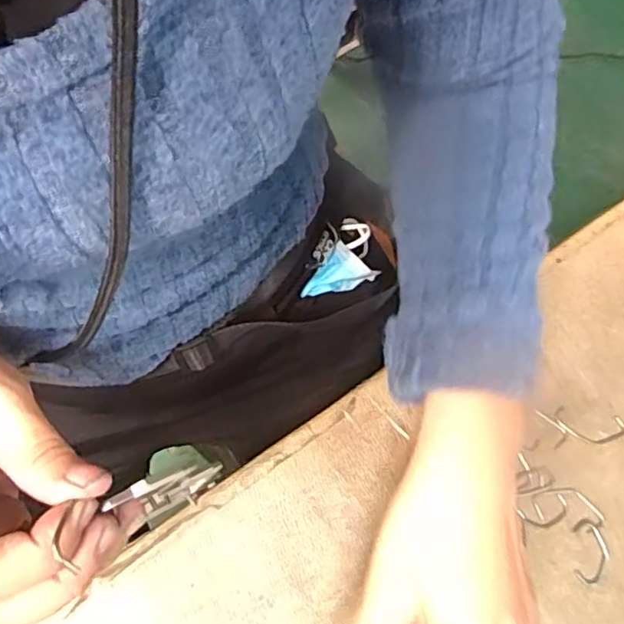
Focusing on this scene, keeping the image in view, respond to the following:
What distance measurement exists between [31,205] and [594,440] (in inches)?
12.54

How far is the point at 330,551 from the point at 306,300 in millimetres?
157

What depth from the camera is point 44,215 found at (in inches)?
6.60

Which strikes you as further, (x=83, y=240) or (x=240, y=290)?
(x=240, y=290)

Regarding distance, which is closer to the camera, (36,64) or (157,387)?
(36,64)

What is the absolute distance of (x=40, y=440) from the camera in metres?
0.21

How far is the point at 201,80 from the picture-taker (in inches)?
6.08

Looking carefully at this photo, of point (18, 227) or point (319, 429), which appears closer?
point (18, 227)

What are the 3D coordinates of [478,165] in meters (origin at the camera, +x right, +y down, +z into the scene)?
(0.073, -0.064, 0.267)

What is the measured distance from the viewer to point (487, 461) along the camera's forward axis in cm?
24.2

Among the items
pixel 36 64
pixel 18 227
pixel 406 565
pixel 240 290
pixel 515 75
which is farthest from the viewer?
pixel 240 290

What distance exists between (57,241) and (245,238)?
0.457 feet

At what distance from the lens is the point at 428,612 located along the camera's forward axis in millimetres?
235

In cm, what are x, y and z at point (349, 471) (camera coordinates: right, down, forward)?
(2.1, 8.9, 34.5)

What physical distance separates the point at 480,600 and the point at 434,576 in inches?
0.73

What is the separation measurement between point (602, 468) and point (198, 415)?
0.24 metres

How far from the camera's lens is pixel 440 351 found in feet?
0.84

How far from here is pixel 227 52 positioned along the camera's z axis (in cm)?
15.3

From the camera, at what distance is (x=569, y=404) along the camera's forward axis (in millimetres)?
358

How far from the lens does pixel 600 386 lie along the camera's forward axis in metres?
0.36

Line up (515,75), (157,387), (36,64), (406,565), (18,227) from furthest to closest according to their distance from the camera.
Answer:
(157,387) → (515,75) → (406,565) → (18,227) → (36,64)

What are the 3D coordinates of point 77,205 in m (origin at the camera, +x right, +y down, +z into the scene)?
(-0.065, -0.030, 0.169)

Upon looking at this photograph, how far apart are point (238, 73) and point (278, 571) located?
0.26 m
